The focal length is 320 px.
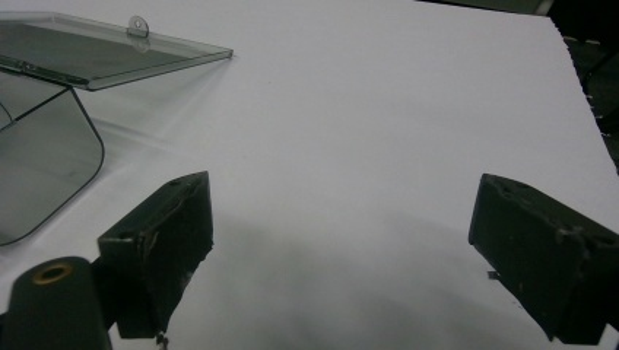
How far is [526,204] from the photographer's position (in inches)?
3.04

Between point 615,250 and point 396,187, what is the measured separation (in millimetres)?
104

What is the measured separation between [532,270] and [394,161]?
10.6cm

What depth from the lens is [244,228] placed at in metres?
0.143

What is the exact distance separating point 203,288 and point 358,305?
0.061m

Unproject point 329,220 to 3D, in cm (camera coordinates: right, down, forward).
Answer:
(0.9, 2.2, 14.8)

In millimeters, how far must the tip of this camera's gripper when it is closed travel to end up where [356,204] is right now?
45

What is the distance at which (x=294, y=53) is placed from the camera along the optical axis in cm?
25.5

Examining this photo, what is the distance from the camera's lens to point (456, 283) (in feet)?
0.426

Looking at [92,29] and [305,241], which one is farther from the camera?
[92,29]

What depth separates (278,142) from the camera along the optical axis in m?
0.182

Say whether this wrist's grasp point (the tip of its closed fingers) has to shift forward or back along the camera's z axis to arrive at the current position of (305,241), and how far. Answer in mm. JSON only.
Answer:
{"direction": "forward", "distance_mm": 27}

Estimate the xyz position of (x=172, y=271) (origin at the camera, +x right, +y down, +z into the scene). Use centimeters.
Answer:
(-3.0, 2.1, 7.0)

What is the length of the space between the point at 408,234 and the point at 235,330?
0.273 ft

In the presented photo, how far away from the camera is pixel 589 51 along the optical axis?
117.2 cm

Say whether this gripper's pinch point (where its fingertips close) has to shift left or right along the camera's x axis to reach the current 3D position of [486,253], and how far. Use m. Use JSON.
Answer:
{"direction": "right", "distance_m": 0.042}

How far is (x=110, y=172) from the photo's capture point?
6.35 inches

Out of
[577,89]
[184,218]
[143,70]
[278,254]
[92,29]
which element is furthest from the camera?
[92,29]

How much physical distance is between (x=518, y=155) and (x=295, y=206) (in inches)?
5.33

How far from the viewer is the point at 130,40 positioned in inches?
10.23

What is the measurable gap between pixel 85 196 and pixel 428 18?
32.4cm

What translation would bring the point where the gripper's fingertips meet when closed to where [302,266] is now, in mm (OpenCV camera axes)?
(-11, 32, 20)

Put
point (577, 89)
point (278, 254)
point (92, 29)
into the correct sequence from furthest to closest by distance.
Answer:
point (92, 29), point (577, 89), point (278, 254)

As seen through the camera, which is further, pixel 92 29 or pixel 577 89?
pixel 92 29

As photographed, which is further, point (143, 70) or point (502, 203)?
point (143, 70)

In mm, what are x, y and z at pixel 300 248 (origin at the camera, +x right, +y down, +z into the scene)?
(-4, 32, 137)

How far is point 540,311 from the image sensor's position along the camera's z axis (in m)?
0.073
